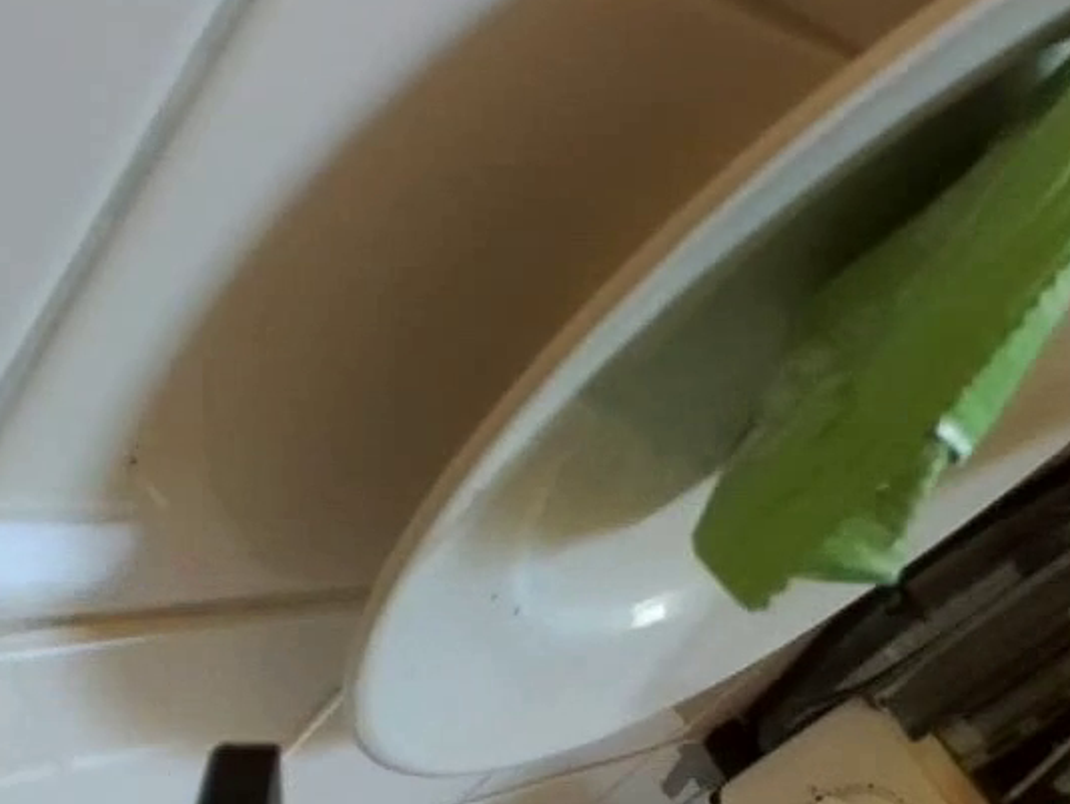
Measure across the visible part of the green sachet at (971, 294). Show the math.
Actual size: about 2.4 cm
Edge pixels: (887, 238), (1044, 343)
Apparent size = sqrt((1044 - 887)^2 + (343 - 238)^2) = 189 px
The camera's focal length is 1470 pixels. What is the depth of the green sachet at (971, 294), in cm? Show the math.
Distance from the camera = focal length * actual size / apparent size = 1470 * 2.4 / 189 = 18.7 cm
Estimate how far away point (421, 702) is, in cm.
24.0
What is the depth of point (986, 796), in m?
0.476
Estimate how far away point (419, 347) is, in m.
0.191
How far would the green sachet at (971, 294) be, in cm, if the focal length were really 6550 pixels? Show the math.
Distance from the camera = focal length * actual size / apparent size = 6550 * 2.4 / 189 = 83.2 cm
